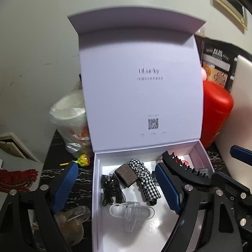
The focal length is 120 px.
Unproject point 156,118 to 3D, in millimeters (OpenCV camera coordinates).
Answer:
(53, -13, 203)

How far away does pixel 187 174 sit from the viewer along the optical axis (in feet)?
0.564

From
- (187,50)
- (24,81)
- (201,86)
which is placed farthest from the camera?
(24,81)

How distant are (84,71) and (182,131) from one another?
0.682 feet

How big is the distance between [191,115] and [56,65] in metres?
0.401

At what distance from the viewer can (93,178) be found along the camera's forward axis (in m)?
0.180

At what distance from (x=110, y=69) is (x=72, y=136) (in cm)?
14.5

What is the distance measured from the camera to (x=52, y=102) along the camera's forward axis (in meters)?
0.391

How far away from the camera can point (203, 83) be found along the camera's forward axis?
20.9cm

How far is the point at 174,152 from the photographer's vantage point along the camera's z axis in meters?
0.243

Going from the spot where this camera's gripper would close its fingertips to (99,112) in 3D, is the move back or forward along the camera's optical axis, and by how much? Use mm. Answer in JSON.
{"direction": "forward", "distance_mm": 66}

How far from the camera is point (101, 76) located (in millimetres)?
178

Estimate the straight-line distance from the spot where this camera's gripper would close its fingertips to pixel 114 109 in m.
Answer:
0.095

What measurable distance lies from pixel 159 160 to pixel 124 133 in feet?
0.369

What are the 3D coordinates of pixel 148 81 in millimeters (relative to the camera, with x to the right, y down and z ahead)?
(37, -73, 185)

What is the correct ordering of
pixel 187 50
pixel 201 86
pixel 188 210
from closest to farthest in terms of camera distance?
1. pixel 188 210
2. pixel 187 50
3. pixel 201 86

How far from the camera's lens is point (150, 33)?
0.161 meters

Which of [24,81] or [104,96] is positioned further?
[24,81]

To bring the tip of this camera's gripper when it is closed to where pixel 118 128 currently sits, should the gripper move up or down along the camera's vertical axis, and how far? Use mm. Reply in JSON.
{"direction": "up", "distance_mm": 36}

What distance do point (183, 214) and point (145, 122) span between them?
0.165 metres

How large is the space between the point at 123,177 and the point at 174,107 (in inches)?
6.09

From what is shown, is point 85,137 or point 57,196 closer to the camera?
point 57,196

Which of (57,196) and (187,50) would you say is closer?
(57,196)

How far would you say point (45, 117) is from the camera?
43.9 centimetres

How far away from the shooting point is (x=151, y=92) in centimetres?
19.0

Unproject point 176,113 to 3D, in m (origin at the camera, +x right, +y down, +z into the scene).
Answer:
(0.092, -0.023, 0.203)

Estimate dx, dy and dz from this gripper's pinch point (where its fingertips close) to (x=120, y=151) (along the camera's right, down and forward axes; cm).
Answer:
(0.2, 0.6, 8.8)
